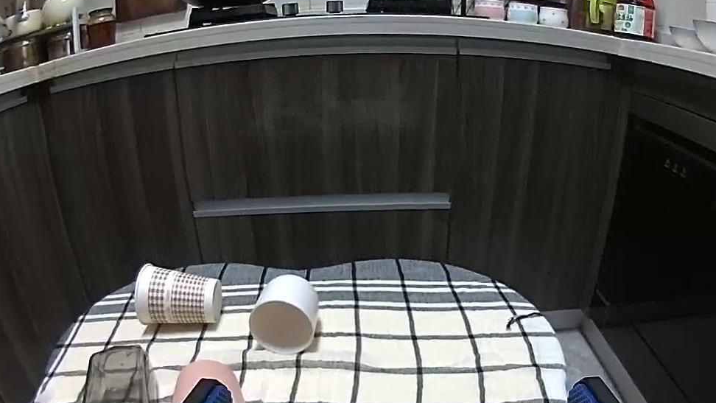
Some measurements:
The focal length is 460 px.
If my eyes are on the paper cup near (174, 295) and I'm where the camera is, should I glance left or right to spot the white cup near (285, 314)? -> right
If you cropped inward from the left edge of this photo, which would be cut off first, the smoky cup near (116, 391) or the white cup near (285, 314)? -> the smoky cup
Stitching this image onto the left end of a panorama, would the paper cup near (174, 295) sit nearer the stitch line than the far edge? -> no
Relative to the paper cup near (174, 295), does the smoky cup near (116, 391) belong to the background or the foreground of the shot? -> the foreground
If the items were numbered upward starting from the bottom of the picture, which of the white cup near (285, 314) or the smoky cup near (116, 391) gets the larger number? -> the white cup
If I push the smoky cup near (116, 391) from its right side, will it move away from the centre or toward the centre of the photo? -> away from the centre
